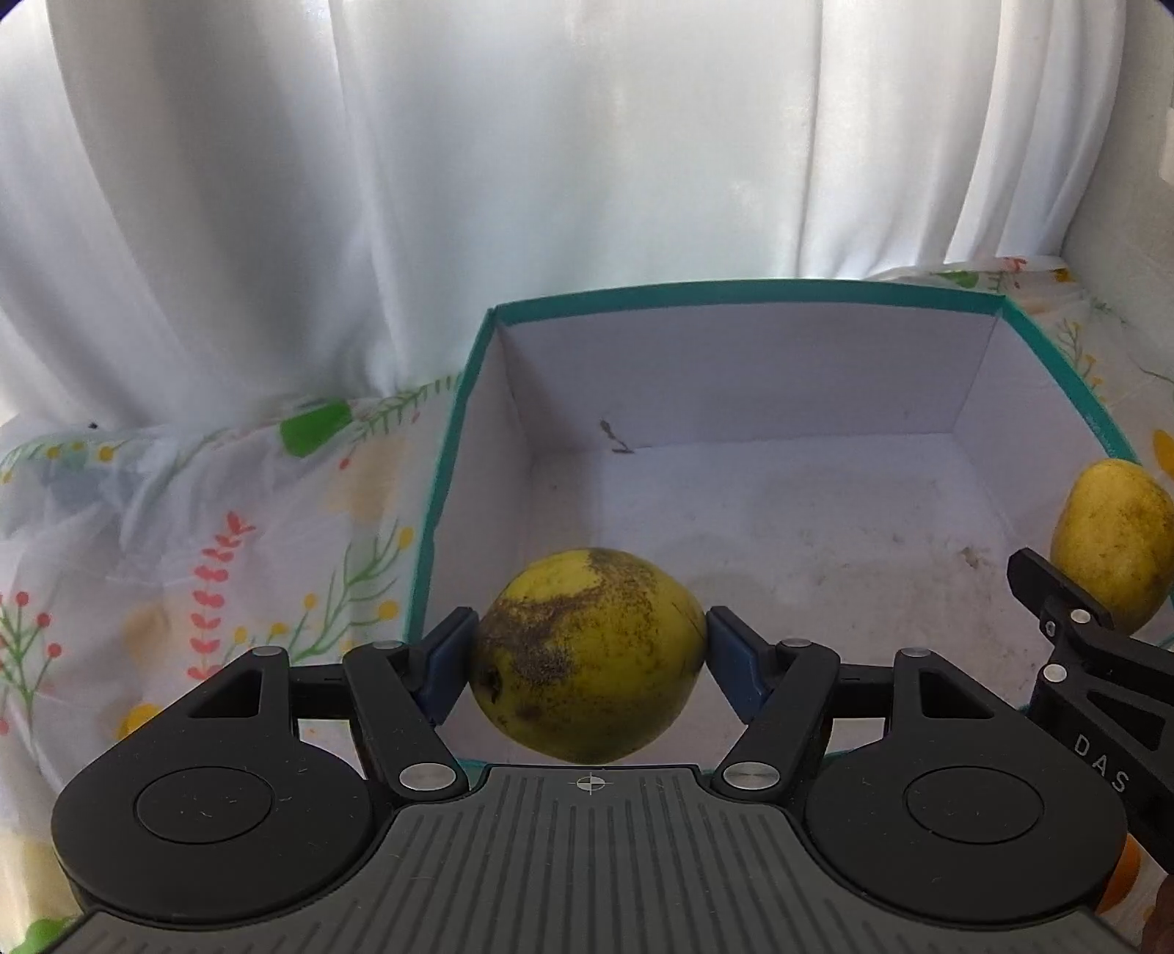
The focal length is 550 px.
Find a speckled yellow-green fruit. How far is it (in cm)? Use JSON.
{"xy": [588, 657], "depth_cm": 11.2}
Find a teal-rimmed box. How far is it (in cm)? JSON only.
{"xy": [734, 298], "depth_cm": 24.8}
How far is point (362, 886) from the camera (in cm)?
4.1
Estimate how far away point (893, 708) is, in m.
0.072
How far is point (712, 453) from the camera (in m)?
0.319
